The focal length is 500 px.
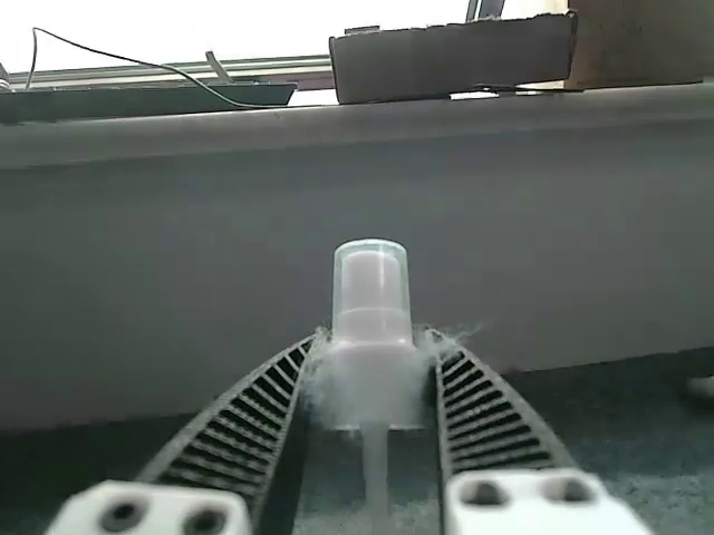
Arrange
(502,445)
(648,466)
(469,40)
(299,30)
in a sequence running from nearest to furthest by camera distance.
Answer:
(502,445) → (469,40) → (648,466) → (299,30)

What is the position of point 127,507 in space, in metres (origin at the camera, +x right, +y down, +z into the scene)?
(-0.034, 0.036, 0.074)

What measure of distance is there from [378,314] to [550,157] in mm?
350

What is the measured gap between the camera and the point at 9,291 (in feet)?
1.316

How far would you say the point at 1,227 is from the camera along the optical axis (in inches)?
14.94

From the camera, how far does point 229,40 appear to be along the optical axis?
68.0 centimetres

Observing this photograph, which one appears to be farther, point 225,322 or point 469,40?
point 225,322

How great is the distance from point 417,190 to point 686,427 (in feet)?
0.999

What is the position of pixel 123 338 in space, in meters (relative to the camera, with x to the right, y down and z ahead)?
(-0.202, 0.063, 0.437)

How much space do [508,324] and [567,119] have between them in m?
0.203

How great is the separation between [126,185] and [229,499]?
353mm

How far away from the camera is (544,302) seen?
48.8 centimetres

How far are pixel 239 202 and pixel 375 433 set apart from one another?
312mm

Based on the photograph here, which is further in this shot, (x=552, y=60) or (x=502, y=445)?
(x=552, y=60)

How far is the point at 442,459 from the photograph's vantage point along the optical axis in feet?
0.290

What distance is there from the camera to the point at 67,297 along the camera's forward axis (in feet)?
1.349

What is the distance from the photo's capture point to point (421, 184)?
41.2cm

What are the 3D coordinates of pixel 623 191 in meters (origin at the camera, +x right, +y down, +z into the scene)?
(0.235, -0.066, 0.446)

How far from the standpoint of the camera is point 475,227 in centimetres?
43.8

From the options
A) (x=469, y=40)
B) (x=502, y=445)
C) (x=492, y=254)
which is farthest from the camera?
(x=492, y=254)

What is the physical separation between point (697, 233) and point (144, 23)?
688 millimetres

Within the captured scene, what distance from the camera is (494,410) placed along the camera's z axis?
0.097 meters
